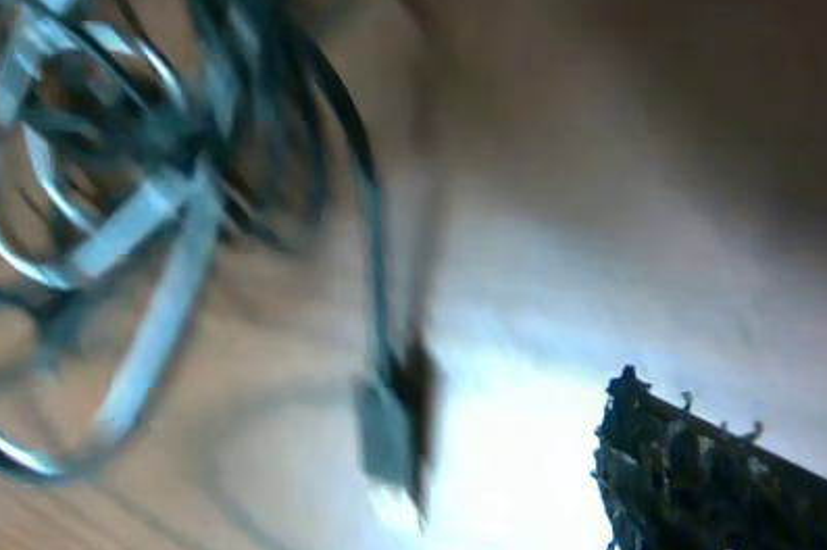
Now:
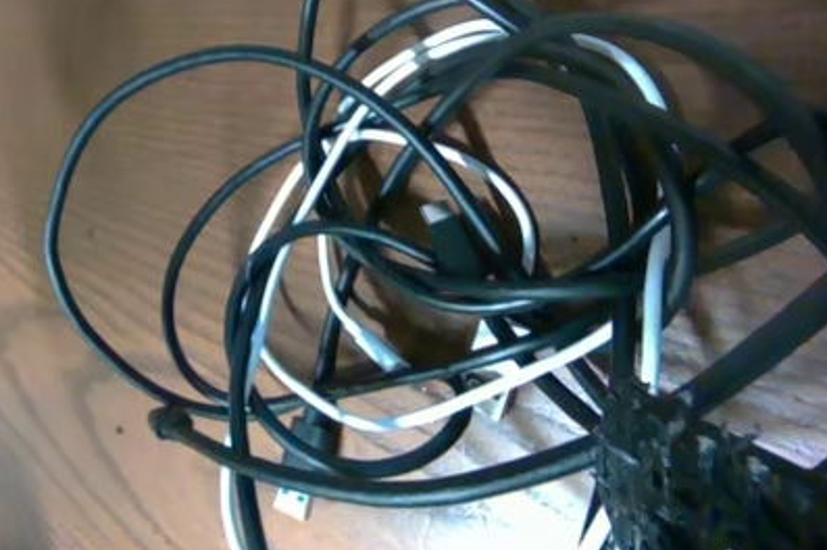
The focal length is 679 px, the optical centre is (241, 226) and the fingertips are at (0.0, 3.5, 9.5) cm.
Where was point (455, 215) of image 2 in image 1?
[119, 94]
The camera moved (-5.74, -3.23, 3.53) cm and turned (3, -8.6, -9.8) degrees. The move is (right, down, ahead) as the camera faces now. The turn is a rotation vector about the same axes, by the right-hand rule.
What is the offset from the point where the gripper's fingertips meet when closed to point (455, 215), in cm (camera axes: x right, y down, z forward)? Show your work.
Match in image 1: (119, 94)
Lens distortion: small
With the camera's turn undone = (119, 94) rotated by (-3, 8.6, 9.8) degrees = (243, 122)
Parallax in x = 243 - 455 = -212 px
Pixels from centre = 243 - 241 = 2 px
Depth = (focal length * move right - pixels from centre * move ahead) / parallax = (679 * (-5.74) - 2 * 3.53) / (-212) = (-3897.46 - 7.06) / (-212) = -3904.52 / (-212) = 18.4 cm
Right of the camera = (x - centre x) * depth / focal length = (455 - 241) * 18.4 / 679 = 5.8 cm
Down from the camera = (y - centre y) * depth / focal length = (215 - 226) * 18.4 / 679 = -0.3 cm
From the fingertips = (right, down, depth) - fingertips = (5.8, -0.3, 18.4) - (0.0, 3.5, 9.5) = (5.8, -3.8, 8.9) cm
Would the fingertips close on that exact spot? no
